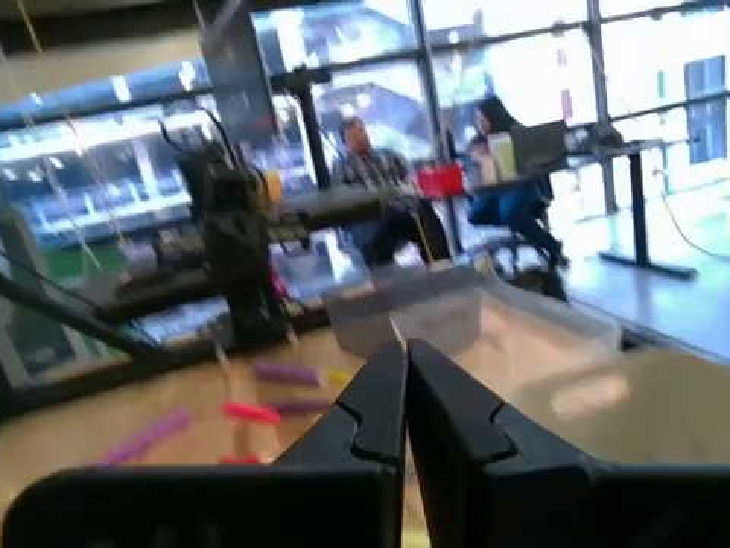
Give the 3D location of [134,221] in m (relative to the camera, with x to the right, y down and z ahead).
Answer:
(-1.406, -0.320, 2.992)

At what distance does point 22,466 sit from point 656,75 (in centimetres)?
458.9

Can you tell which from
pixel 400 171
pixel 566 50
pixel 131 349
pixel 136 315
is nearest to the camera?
pixel 131 349

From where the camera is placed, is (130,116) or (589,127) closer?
(130,116)

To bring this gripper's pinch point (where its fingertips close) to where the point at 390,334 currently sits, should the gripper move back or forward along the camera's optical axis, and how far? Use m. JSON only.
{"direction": "forward", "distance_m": 0.471}

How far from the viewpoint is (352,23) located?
3200 mm

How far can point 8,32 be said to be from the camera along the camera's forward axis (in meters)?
2.681

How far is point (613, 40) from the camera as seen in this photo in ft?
12.147

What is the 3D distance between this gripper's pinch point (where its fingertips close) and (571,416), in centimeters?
28.6

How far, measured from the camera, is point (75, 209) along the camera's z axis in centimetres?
290.2

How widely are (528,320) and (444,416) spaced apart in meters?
0.525

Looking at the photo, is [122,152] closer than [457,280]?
No

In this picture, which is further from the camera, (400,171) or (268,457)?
(400,171)

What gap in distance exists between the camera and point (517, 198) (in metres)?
2.925

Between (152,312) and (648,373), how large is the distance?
93.1cm

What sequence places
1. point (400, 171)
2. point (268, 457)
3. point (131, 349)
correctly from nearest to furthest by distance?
point (268, 457) → point (131, 349) → point (400, 171)

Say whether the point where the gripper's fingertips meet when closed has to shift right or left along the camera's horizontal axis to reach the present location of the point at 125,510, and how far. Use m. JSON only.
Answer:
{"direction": "left", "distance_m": 0.027}

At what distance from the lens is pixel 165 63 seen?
2.897 m

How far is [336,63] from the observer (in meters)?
3.214

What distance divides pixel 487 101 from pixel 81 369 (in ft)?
8.808

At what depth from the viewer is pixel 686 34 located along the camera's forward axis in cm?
385.2

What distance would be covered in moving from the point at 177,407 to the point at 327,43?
3056mm

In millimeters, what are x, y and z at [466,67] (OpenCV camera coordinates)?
(702, -1433, 3440)

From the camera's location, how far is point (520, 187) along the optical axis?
2.908 m

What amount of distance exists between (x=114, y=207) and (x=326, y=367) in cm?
279.0

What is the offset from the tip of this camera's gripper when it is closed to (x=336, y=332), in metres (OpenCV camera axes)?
(-0.048, 0.062, 0.574)

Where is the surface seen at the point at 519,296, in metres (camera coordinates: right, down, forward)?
(0.176, 0.025, 0.567)
